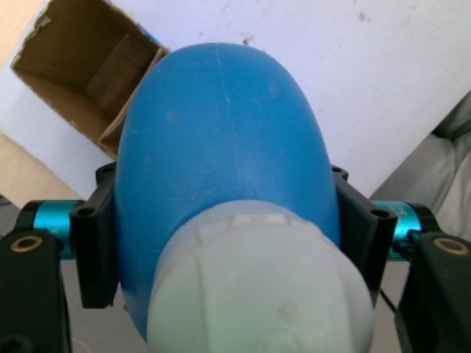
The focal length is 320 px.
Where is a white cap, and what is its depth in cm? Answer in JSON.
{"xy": [259, 290], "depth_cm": 5.2}
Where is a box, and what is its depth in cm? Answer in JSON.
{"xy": [87, 56], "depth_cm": 38.1}
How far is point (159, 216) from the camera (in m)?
0.08
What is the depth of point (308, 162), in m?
0.09
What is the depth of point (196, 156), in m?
0.08
